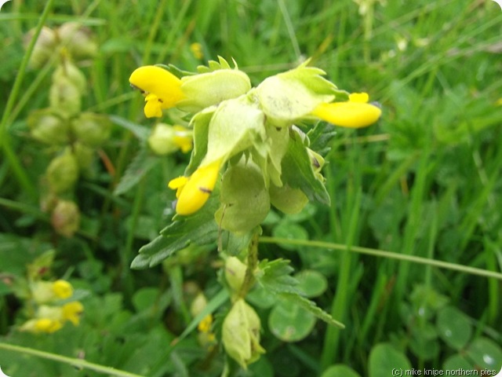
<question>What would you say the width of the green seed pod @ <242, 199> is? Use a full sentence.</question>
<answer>The width across the green seed pod @ <242, 199> works out to 0.9 cm.</answer>
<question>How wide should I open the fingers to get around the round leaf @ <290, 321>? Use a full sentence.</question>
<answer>Edge to edge, the round leaf @ <290, 321> spans 1.1 cm.</answer>
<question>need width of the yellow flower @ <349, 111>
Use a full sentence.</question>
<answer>From the image, the width of the yellow flower @ <349, 111> is estimated at 0.5 cm.</answer>
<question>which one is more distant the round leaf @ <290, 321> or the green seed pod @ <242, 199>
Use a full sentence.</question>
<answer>As for the round leaf @ <290, 321> and the green seed pod @ <242, 199>, the farther away is the round leaf.</answer>
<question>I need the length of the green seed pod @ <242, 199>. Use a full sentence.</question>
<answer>Lengthwise, the green seed pod @ <242, 199> comes in at around 1.3 cm.</answer>
